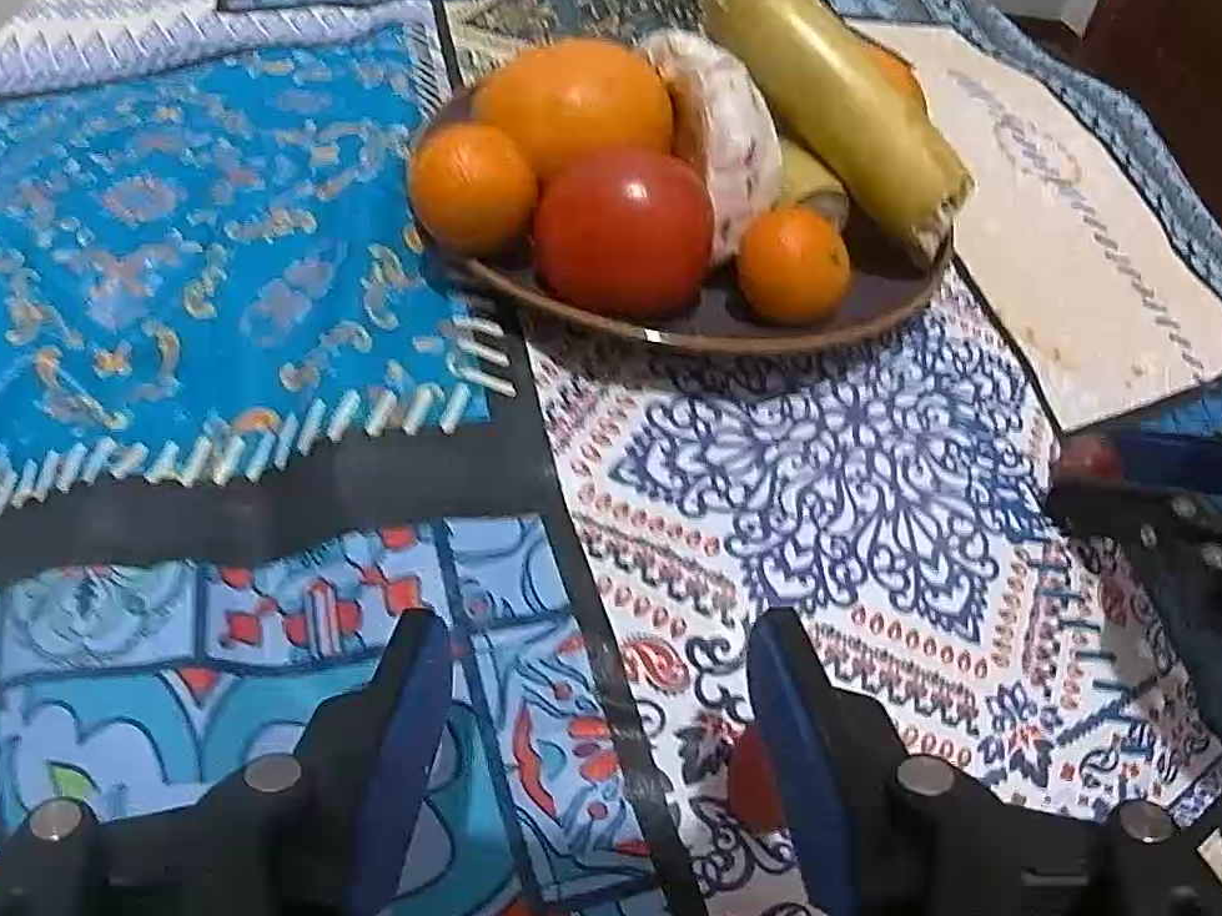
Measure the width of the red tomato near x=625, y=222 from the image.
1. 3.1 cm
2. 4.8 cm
2.
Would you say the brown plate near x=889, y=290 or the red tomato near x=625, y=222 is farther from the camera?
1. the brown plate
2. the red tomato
1.
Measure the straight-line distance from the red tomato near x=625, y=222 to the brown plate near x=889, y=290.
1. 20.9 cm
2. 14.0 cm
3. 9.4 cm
3.
